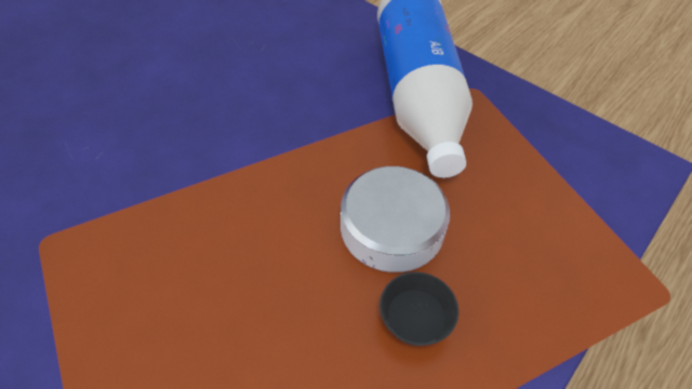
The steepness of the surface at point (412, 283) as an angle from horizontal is 70°.
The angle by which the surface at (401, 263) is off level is 90°.
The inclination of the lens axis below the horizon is 53°.
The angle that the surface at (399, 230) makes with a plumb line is 90°.
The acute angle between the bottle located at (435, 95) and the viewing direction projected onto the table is 6°.
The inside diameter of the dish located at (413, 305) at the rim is 2 inches.
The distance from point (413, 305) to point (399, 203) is 3 inches.
